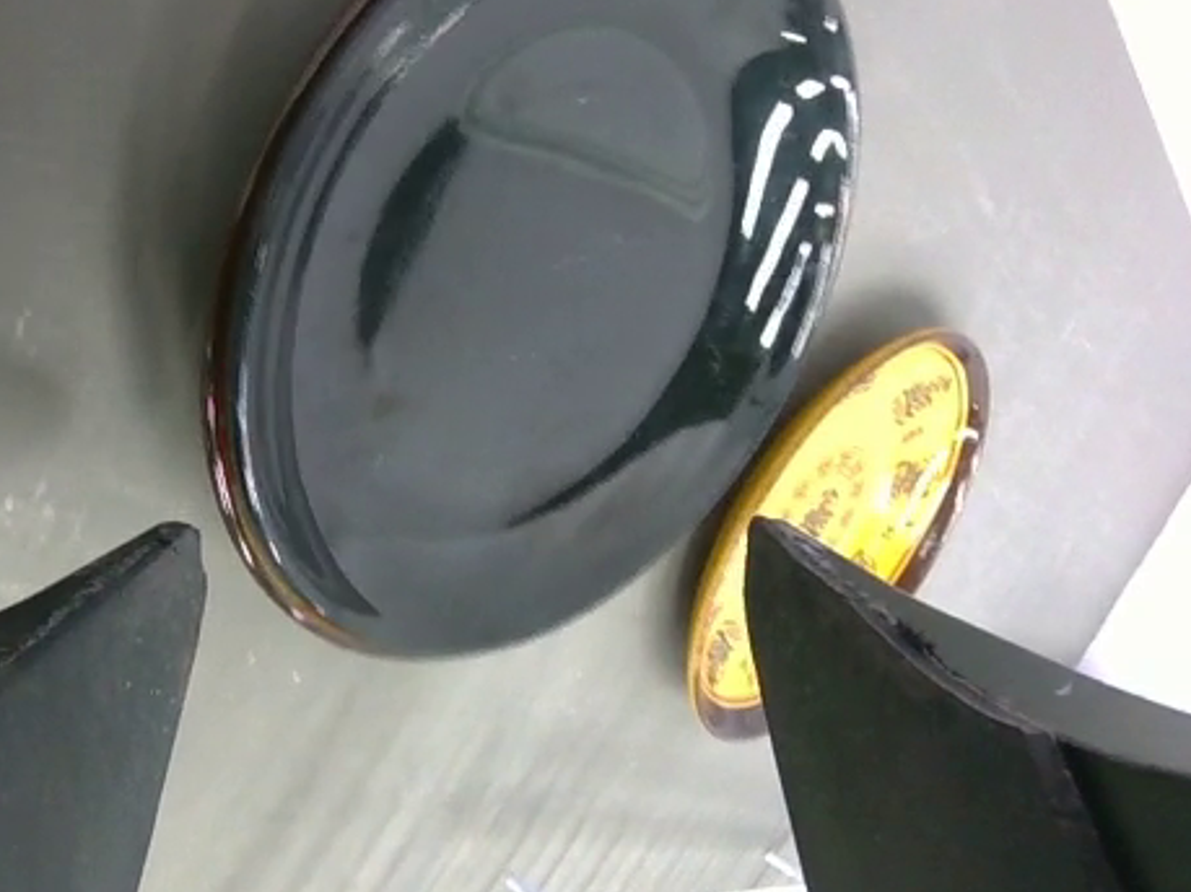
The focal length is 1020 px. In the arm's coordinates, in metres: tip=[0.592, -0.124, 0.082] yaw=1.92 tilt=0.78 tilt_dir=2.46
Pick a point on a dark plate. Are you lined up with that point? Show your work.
Dark plate: at (541, 242)
Spot straight below the gripper: (323, 439)
Offset right in the picture: about 0.052 m
Offset up in the picture: about 0.024 m
Picture right, in the arm's axes = (cos(yaw), sin(yaw)) = (cos(1.92), sin(1.92)) = (-0.342, 0.940)
Picture up, in the arm's axes = (-sin(yaw), cos(yaw)) = (-0.940, -0.342)
Move = offset right * picture right + offset up * picture up = 0.052 * (-0.342, 0.940) + 0.024 * (-0.940, -0.342) = (-0.040, 0.041) m
Goal = tip + move = (0.592, -0.124) + (-0.040, 0.041) = (0.552, -0.083) m
Distance to move = sqrt((-0.040)^2 + 0.041^2) = 0.057 m
Lined up (within 0.02 m)? 0.057 >= 0.02, so no
